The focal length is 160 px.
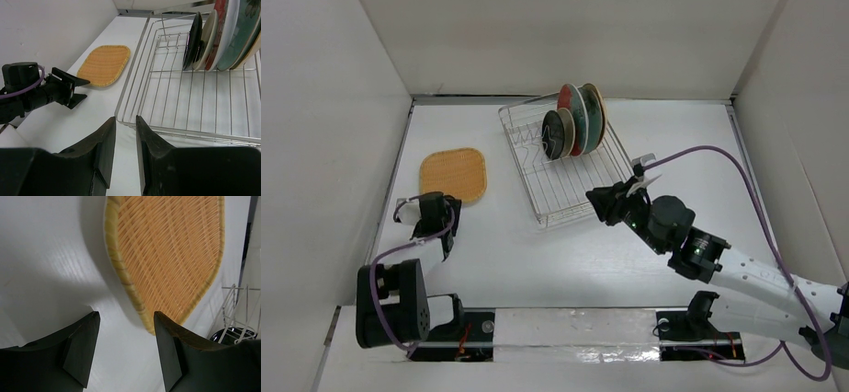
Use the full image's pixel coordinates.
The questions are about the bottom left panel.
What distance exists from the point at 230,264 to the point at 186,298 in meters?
0.231

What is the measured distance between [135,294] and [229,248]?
313mm

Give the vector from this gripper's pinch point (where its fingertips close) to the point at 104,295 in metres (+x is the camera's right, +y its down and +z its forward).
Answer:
(-0.020, -0.017, 0.001)

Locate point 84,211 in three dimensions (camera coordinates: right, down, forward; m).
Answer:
(-0.035, -0.063, 0.118)

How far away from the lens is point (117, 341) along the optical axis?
178 mm

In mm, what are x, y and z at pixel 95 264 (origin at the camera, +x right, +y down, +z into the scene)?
(-30, -27, 136)

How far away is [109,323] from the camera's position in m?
0.163

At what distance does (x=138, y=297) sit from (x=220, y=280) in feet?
0.957

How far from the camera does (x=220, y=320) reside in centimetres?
44.4

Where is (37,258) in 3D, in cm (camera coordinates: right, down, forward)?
(-6.3, -2.5, 10.6)

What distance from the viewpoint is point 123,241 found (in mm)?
135

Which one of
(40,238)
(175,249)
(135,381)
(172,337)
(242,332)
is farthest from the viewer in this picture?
(242,332)

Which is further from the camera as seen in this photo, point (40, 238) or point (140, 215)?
point (140, 215)

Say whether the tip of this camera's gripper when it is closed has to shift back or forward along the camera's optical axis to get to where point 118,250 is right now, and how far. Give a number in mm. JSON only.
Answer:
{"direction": "back", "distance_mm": 28}

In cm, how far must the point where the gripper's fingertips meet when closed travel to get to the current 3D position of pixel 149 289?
4.1

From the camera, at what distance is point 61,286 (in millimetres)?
121

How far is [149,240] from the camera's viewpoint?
15.5 centimetres

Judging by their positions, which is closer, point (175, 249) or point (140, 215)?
point (140, 215)

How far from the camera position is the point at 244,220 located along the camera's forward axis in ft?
1.238

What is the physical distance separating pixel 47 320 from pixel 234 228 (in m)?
0.399

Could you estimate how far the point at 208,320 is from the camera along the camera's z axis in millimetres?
375

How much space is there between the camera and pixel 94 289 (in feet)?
0.464

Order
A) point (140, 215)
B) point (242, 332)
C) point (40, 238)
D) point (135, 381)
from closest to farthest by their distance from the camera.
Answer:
point (40, 238)
point (140, 215)
point (135, 381)
point (242, 332)

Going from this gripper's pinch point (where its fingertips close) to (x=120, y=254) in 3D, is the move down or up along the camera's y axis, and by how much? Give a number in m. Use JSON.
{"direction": "up", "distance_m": 0.049}

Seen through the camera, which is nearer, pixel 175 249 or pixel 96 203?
pixel 96 203

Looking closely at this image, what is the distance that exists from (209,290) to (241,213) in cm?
18.8

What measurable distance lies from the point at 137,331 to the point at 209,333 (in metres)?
0.286
